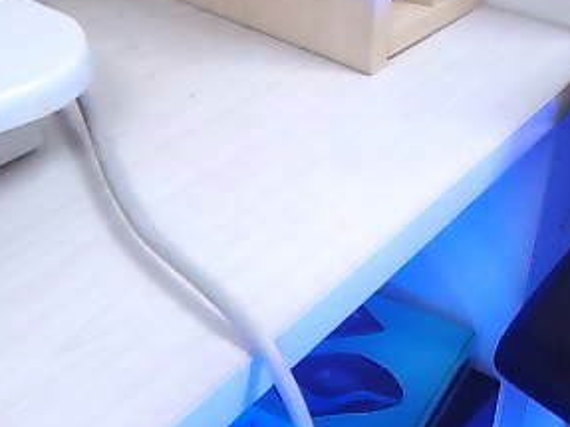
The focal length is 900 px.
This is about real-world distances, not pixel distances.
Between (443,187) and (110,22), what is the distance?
249 millimetres

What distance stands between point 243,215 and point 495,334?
38.9 cm

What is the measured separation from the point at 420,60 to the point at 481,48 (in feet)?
0.14

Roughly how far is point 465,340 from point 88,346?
1.496 feet

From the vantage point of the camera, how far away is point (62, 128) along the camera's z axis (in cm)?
43.9

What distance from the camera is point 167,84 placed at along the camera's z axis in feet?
1.59

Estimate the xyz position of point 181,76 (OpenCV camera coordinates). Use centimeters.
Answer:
(-5.6, -7.5, 49.4)

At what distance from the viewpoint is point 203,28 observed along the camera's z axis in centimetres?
54.5

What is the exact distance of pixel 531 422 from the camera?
66.4cm

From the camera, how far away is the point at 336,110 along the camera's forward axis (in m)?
0.47

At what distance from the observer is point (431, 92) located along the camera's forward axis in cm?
48.6

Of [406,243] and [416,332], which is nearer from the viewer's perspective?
[406,243]

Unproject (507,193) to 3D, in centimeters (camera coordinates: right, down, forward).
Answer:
(16.0, -1.4, 64.4)

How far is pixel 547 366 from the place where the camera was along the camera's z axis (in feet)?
1.47

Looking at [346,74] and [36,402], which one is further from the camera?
[346,74]

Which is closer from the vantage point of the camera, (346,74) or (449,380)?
(346,74)

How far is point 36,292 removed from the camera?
34.3 centimetres

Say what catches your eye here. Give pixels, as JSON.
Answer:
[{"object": "cable", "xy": [159, 251]}]
